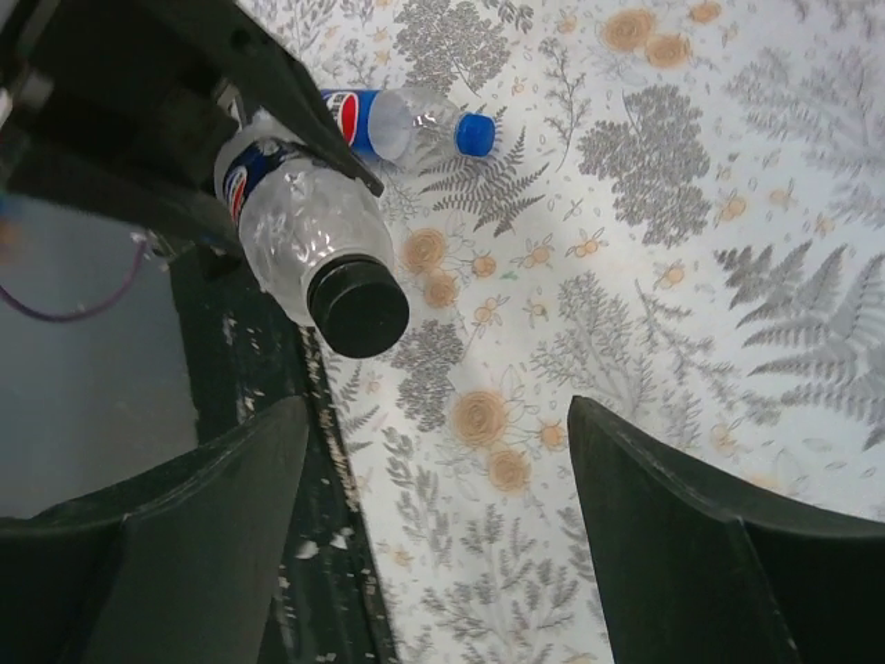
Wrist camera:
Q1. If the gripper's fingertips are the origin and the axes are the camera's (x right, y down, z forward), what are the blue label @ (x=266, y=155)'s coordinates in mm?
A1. [-71, -93, 71]

